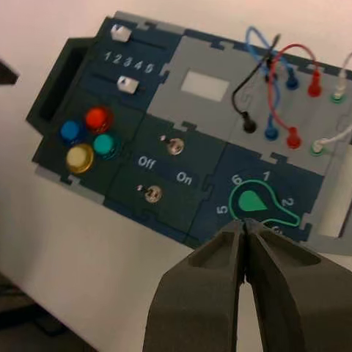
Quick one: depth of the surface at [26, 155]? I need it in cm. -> 50.9cm
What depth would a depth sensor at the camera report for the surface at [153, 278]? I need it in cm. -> 39.4cm
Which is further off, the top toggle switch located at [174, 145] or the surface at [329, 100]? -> The top toggle switch located at [174, 145]
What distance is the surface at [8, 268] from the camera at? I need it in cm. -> 47.5cm
